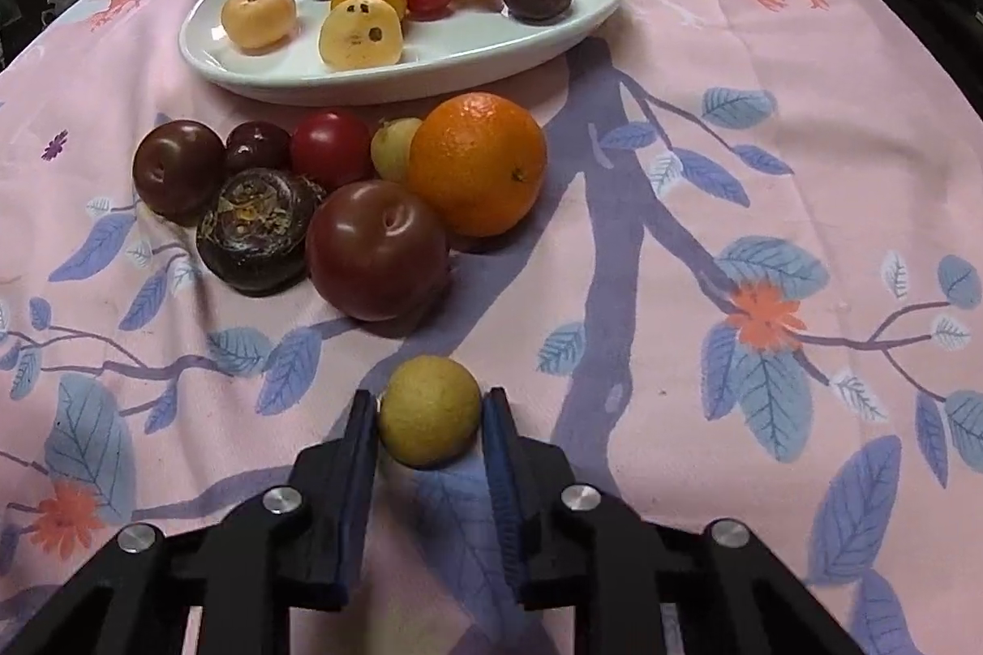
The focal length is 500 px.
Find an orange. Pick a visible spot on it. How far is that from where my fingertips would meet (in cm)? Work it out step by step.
Where the fingertips would meet: pixel (437, 417), depth ≈ 12.9 cm
Orange: pixel (478, 158), depth ≈ 13.7 cm
Forward = object depth - fingertip depth = 13.7 - 12.9 = 0.8 cm
Right of the fingertips ≈ 1.1 cm
Down from the fingertips ≈ -7.1 cm
Straight-line distance = √(forward² + right² + down²) = √(0.8² + 1.1² + (-7.1)²) = 7.2 cm
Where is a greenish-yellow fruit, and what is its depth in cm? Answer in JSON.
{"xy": [428, 417], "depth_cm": 11.2}
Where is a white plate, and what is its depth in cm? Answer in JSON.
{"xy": [288, 77], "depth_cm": 17.6}
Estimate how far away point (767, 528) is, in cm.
9.6
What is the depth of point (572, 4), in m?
0.233
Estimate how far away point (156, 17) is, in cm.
34.6
